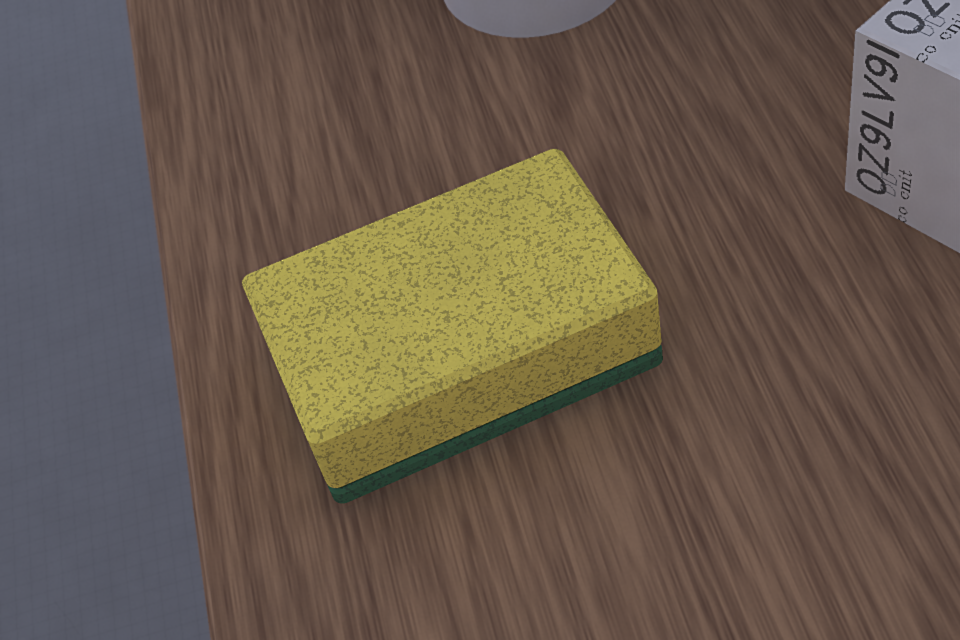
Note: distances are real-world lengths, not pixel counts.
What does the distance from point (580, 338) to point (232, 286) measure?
0.11m

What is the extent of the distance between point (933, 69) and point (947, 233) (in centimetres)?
5.0

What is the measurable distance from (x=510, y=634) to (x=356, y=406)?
60 millimetres

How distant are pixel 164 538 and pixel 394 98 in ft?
2.51

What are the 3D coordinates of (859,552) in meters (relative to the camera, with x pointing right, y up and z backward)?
(0.082, -0.050, -0.310)

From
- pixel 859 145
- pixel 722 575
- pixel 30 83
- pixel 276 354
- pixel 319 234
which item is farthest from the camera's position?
pixel 30 83

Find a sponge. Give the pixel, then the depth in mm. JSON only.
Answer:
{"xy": [455, 322], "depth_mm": 330}

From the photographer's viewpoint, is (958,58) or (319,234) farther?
(319,234)

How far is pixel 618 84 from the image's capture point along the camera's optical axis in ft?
1.36

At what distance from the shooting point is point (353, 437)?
1.051 ft

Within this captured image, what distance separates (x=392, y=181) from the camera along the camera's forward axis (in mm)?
403

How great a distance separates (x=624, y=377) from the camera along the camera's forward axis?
1.134ft

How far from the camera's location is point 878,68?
1.099 feet

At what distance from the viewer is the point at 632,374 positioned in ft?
1.14

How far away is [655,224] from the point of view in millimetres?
378

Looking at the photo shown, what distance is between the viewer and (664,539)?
32.0 cm

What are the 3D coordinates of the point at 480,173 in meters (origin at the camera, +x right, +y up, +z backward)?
(0.000, 0.041, -0.399)

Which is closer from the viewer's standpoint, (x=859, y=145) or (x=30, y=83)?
(x=859, y=145)
